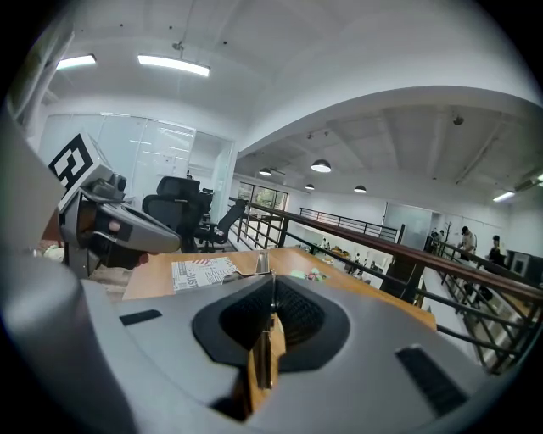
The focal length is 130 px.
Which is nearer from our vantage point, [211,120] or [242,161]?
[211,120]

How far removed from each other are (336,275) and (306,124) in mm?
1648

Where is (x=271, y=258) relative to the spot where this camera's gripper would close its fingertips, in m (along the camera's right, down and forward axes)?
(-0.005, 0.214, 0.621)

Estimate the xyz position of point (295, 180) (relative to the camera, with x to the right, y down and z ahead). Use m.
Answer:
(1.135, -1.760, 6.487)

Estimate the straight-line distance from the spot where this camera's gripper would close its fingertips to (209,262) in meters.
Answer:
0.492

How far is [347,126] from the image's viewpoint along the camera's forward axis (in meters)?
2.778

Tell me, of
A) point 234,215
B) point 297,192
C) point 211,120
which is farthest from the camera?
point 297,192

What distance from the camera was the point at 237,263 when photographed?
0.609 metres

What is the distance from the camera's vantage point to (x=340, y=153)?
4234mm

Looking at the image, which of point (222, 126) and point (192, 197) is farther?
point (222, 126)

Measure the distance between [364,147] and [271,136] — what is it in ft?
11.594

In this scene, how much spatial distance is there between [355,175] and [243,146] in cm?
513.9

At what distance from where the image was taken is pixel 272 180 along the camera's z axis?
6.368m

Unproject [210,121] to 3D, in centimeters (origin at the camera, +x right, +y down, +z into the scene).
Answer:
(-144.1, -211.0, 237.1)

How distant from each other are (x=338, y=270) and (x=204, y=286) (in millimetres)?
723

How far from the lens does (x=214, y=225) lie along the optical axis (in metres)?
1.645

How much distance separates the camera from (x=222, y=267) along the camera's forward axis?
1.588 feet

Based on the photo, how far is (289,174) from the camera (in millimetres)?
6199

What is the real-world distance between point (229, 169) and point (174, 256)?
9.057ft

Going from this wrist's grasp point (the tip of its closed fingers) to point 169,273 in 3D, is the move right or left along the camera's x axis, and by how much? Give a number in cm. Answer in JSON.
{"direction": "left", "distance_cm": 39.9}

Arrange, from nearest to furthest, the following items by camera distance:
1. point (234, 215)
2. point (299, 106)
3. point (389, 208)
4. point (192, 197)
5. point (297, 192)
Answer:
point (192, 197)
point (299, 106)
point (234, 215)
point (389, 208)
point (297, 192)

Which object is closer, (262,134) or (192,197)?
(192,197)

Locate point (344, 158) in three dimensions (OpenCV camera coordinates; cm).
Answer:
(285.7, -223.9, 459.4)

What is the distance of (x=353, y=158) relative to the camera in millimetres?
4292

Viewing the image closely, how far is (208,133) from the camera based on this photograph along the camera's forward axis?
2.422 metres

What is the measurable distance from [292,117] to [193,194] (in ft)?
4.906

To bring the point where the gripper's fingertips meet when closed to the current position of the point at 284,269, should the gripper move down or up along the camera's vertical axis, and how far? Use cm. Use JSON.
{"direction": "down", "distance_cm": 23.9}
